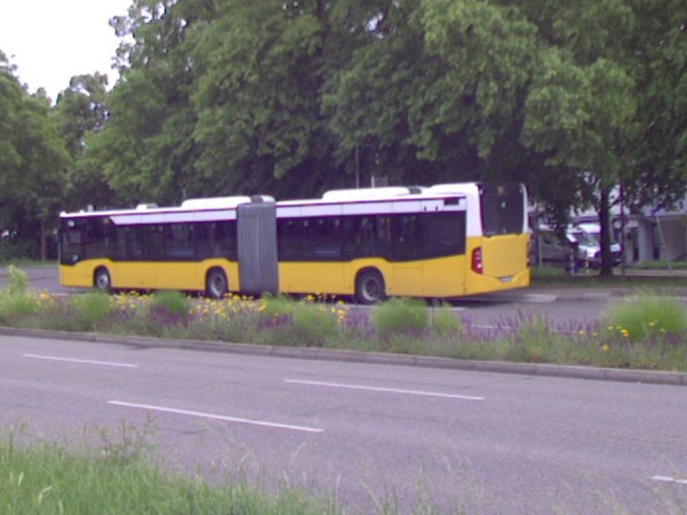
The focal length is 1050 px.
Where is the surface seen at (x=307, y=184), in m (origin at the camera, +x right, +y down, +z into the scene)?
(-1.31, -2.51, 36.59)

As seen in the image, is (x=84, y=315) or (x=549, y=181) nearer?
(x=84, y=315)

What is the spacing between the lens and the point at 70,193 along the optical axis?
74780 millimetres

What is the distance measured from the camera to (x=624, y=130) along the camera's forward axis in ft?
96.6

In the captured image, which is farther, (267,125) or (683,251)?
(683,251)

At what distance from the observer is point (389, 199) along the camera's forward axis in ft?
90.6

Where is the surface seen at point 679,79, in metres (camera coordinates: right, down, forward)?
(9.21, -4.83, 30.24)

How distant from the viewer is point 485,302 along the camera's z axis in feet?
95.2

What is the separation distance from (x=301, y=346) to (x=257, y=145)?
20.5 meters

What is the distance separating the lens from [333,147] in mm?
36006

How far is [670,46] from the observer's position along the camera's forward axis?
30.3 meters

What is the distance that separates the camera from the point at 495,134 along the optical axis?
28.4 metres

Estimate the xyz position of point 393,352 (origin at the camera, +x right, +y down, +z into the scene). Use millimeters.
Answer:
(766, 1481, 16915)

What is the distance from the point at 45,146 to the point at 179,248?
20.6 meters

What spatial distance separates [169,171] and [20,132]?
2014cm

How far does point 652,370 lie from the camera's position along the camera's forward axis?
14207 millimetres

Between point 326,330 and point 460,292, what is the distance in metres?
8.85

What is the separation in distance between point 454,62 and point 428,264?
5.02 meters

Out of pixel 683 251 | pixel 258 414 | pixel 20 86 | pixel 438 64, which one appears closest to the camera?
pixel 258 414

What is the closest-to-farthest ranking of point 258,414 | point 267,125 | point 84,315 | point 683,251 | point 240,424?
point 240,424
point 258,414
point 84,315
point 267,125
point 683,251

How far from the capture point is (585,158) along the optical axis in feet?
91.3

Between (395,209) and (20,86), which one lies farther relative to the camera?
(20,86)

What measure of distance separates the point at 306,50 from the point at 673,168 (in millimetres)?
12690
